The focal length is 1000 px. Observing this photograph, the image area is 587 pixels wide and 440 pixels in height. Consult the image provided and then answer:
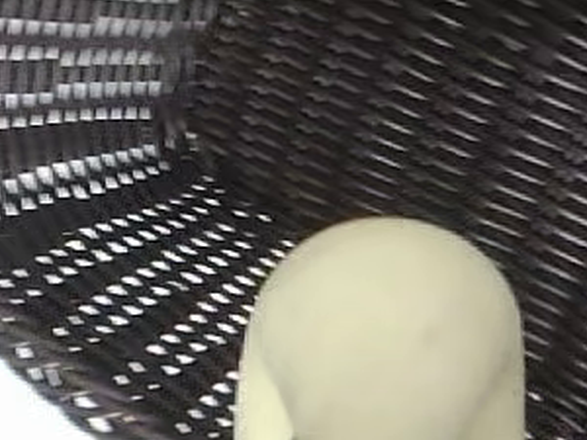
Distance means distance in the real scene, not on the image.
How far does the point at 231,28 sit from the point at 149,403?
0.371 ft

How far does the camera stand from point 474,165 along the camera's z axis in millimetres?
265

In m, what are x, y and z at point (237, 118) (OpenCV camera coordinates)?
(-0.016, -0.030, 0.296)

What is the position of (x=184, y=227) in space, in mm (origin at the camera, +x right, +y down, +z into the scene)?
(-32, 2, 296)

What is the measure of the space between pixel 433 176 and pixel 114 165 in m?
0.098

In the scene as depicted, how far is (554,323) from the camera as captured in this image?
0.856ft

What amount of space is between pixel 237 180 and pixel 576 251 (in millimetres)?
101

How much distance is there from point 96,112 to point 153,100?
18 millimetres

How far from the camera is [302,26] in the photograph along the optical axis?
28.3 cm

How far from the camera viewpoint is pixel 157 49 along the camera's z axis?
0.991 ft

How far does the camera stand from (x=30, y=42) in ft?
0.894

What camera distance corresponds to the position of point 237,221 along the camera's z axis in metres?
0.299

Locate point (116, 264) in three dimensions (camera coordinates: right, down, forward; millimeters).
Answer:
(-49, 12, 279)

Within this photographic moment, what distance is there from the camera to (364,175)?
280mm

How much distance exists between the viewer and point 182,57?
0.987ft

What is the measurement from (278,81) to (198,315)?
0.233ft

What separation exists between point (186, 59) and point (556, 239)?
0.121 metres

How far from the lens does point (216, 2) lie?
0.965 feet
